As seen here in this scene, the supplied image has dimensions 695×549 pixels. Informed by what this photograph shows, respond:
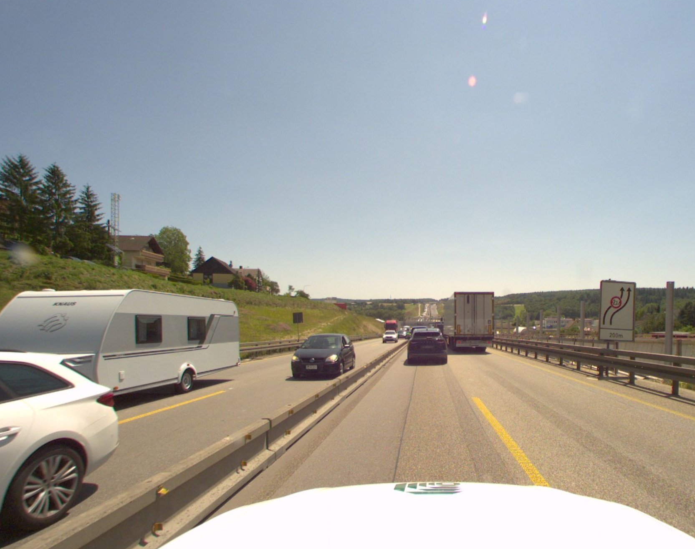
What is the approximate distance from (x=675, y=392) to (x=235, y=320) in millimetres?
12700

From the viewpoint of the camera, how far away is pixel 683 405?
670 cm

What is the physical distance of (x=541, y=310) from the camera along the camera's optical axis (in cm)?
3476

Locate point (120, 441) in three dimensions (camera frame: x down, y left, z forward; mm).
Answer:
(1655, 2192, 4310)

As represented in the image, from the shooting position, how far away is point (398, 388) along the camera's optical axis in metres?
10.4

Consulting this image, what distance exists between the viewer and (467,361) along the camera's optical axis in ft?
60.5

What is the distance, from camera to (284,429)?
543cm

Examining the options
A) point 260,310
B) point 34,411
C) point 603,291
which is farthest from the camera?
point 260,310

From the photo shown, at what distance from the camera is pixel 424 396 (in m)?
8.86

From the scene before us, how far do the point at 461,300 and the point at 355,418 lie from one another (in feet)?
64.5

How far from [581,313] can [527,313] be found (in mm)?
14920

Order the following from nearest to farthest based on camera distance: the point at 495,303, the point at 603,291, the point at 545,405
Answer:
the point at 545,405 < the point at 603,291 < the point at 495,303

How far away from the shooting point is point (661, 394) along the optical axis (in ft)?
25.9

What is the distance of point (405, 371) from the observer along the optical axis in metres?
14.5

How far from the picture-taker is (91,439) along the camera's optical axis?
3938mm

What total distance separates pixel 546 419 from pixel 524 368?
9.08 meters

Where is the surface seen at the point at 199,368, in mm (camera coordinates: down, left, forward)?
(2534, 3833, 11529)

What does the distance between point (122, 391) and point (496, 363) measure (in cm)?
1564

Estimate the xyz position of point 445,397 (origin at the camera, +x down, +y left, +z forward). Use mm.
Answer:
(2690, -2195, 8510)

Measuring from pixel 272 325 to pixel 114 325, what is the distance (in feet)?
169

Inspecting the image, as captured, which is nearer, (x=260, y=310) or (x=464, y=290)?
(x=464, y=290)

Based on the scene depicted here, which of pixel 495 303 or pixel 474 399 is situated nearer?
pixel 474 399

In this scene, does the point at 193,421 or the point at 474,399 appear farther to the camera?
the point at 474,399
